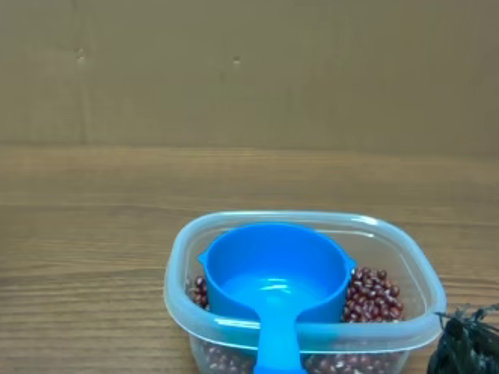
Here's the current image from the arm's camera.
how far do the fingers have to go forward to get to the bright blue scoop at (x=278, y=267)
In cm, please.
about 21 centimetres
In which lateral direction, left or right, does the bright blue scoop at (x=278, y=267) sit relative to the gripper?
right
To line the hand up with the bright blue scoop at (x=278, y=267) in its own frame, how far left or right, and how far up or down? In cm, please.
5 centimetres to the right; 14 centimetres down
